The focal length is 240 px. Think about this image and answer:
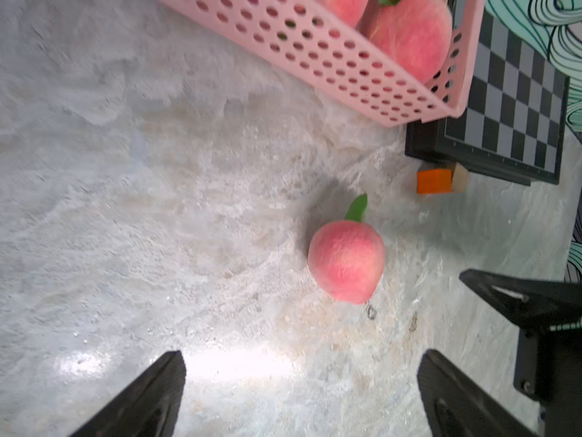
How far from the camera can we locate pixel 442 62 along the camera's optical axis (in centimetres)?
23.8

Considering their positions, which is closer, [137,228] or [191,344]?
[137,228]

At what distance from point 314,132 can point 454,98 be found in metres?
0.141

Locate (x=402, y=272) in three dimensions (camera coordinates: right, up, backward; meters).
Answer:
(0.154, -0.070, -0.331)

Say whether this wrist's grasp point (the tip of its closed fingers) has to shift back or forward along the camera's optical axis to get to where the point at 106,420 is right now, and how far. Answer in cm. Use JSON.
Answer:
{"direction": "back", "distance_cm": 3.1}

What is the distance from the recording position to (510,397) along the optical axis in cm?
48.5

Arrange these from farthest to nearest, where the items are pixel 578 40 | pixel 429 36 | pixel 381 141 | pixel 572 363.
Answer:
1. pixel 578 40
2. pixel 381 141
3. pixel 429 36
4. pixel 572 363

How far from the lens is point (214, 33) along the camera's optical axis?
22.0 cm

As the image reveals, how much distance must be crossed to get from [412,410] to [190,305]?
14.05 inches

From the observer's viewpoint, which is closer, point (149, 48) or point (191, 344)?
point (149, 48)

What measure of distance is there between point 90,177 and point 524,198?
66.8 cm

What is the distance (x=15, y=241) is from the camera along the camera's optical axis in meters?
0.176

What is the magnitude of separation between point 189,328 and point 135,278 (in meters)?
0.063

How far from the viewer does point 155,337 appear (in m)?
0.215

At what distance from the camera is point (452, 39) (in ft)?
0.827

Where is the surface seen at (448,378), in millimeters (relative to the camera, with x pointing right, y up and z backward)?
(49, -47, -74)

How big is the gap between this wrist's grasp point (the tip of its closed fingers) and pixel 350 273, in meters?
0.135

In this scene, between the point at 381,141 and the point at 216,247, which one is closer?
the point at 216,247

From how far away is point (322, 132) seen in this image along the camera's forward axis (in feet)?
0.884

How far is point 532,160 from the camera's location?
389 millimetres

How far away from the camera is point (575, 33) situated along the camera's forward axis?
398 mm

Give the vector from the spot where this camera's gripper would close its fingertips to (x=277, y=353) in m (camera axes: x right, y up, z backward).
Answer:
(-0.017, -0.084, -0.167)

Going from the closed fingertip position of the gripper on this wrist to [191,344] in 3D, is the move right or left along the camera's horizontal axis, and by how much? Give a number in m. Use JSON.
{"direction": "left", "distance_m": 0.095}

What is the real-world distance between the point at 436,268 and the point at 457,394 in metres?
0.338

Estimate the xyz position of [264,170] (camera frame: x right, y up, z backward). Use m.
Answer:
(-0.025, 0.044, -0.244)

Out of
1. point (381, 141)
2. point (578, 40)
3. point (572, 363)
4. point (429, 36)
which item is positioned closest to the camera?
point (572, 363)

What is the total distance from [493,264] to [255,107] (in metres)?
0.476
